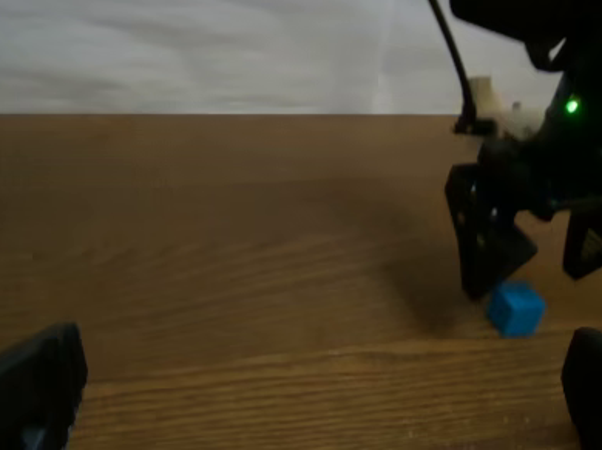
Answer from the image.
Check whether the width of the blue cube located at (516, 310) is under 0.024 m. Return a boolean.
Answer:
False
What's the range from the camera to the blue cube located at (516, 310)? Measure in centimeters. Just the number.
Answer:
34.1
